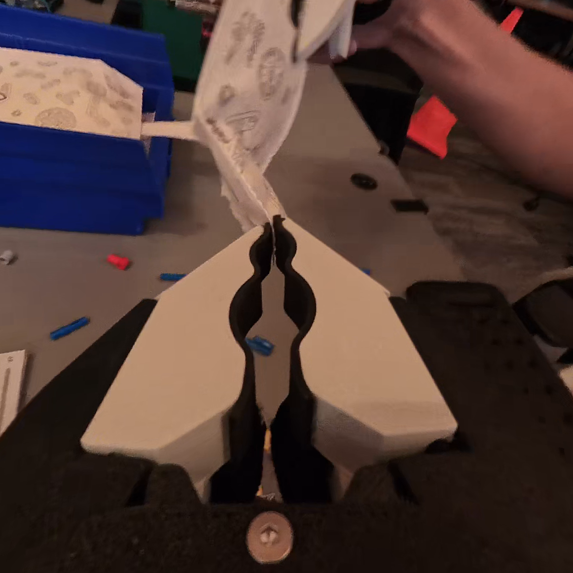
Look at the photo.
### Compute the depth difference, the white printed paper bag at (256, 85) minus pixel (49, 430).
8.0 centimetres

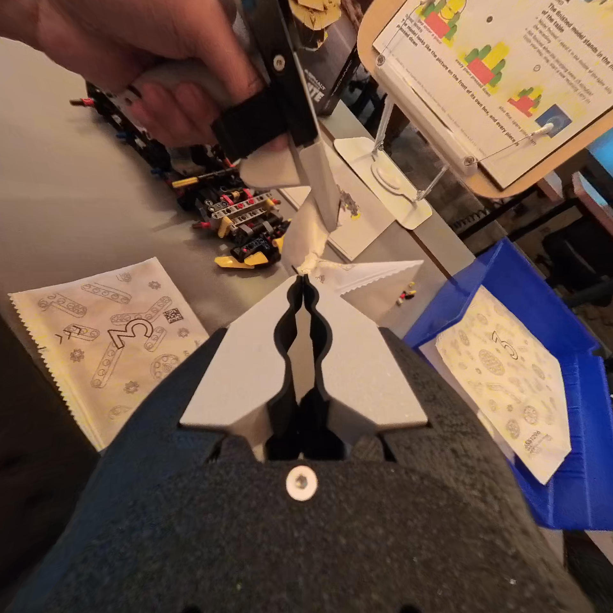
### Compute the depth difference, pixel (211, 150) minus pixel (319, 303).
15.5 centimetres

